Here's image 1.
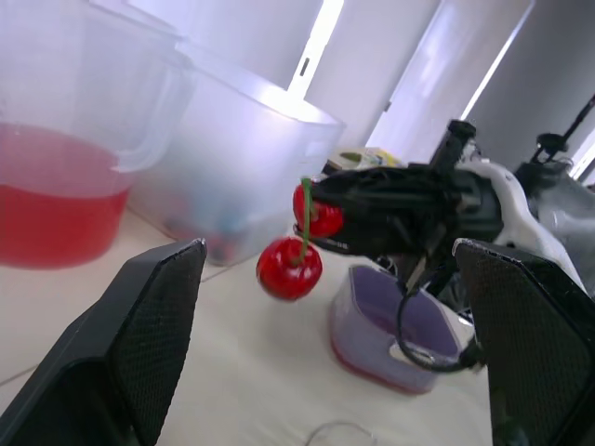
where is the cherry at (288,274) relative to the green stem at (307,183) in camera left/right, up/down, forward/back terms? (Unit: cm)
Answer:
left by 0.8, down by 3.9, back by 2.7
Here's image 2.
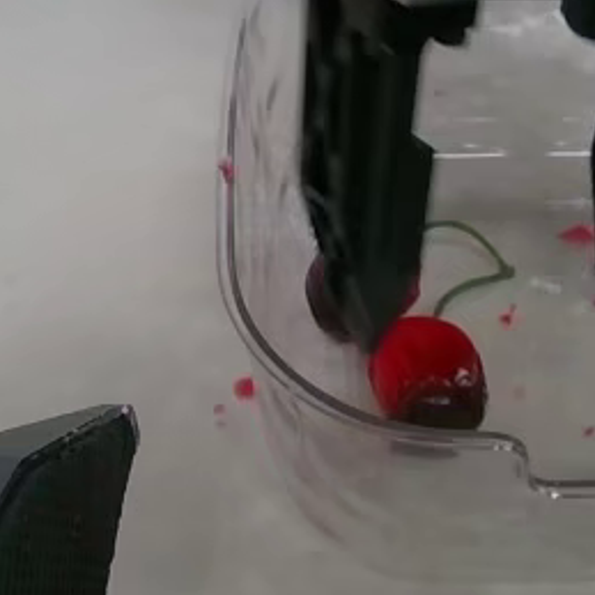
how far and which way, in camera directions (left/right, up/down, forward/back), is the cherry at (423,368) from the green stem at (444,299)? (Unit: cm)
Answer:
left by 0.8, down by 2.0, back by 3.6
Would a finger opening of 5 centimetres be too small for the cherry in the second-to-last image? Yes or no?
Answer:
no
